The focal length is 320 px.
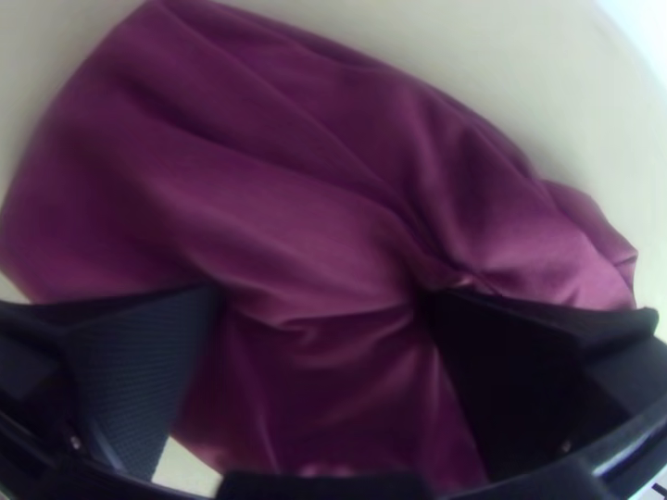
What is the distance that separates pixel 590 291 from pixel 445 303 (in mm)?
76

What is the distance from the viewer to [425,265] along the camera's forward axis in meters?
0.097

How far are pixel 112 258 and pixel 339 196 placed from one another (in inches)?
3.23

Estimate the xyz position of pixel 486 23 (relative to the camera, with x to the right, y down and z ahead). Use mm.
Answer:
(86, -120, 126)

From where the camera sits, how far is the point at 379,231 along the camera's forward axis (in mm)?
96

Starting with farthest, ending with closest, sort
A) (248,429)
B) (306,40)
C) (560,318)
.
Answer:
1. (306,40)
2. (248,429)
3. (560,318)

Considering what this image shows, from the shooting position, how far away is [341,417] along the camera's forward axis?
0.094 m

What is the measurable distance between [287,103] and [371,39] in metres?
0.065

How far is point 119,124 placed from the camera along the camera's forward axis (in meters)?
0.092

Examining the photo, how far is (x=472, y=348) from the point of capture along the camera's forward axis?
0.074 meters

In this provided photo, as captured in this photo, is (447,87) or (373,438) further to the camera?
(447,87)

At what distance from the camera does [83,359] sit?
0.041 metres

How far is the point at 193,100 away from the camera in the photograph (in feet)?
0.311

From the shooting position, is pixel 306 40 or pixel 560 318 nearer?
pixel 560 318

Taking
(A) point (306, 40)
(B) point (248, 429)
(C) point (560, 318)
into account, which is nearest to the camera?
(C) point (560, 318)

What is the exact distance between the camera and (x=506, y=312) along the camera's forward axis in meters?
0.062

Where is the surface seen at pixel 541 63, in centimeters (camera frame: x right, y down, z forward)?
(12.1, -10.1, 12.9)

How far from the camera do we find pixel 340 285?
0.314 ft

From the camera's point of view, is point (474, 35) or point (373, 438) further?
point (474, 35)

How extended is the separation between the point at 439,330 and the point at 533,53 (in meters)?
0.161

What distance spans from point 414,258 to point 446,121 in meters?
0.049

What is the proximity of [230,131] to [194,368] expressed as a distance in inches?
3.04

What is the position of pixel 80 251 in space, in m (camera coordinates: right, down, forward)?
(-0.094, 0.004, 0.091)
